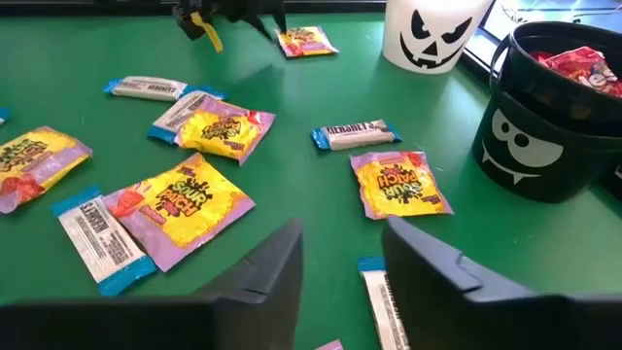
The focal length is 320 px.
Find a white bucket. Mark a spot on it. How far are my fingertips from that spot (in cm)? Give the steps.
Where the fingertips would meet: pixel (347, 230), depth: about 10.9 cm
White bucket: pixel (431, 25), depth: about 39.5 cm
Ahead = object depth - fingertip depth = 39.5 - 10.9 = 28.6 cm
Right of the fingertips: about 13.2 cm
Down from the fingertips: about -20.8 cm
Total distance = sqrt(ahead^2 + right^2 + down^2) = sqrt(28.6^2 + 13.2^2 + (-20.8)^2) = 37.7 cm
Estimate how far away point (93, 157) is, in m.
0.279
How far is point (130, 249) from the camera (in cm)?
21.8
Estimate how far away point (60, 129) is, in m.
0.301
